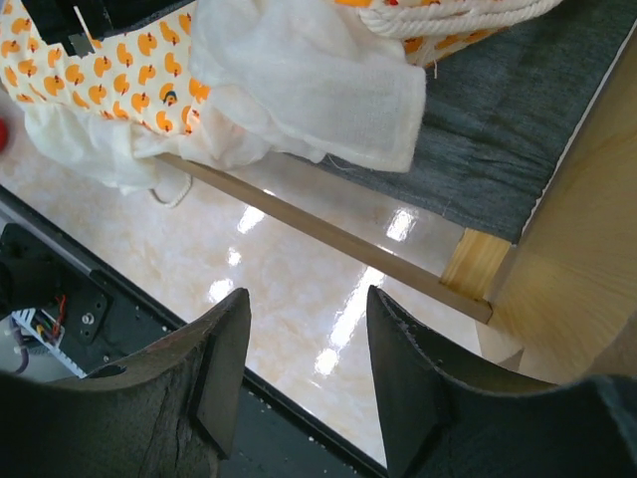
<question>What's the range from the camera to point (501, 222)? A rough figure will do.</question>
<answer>about 26 centimetres</answer>
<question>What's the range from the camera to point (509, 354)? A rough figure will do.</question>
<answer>about 18 centimetres</answer>
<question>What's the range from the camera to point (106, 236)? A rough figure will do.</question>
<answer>about 47 centimetres</answer>
